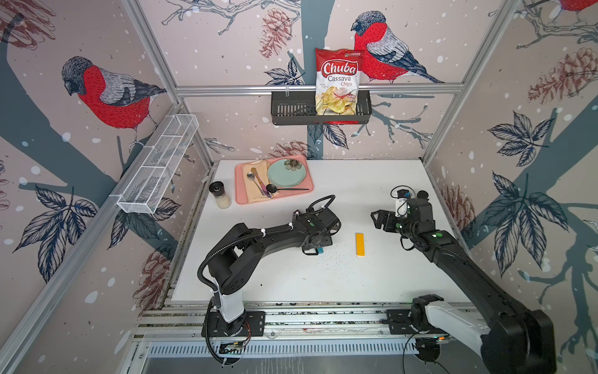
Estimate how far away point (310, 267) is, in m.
0.866
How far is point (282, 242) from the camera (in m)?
0.553
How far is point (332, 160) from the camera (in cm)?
125.5
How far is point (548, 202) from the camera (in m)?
0.648
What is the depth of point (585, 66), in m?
0.550
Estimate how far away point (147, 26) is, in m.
0.760
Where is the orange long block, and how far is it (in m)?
(360, 239), 0.943 m
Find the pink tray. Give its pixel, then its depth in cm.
(307, 184), 112.2 cm
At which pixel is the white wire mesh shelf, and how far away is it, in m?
(141, 193), 0.709 m
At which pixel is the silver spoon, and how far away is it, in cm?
(250, 175), 114.2 cm
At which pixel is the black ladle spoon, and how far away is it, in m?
(270, 188), 1.087 m
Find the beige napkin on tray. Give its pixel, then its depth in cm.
(255, 194), 107.7 cm
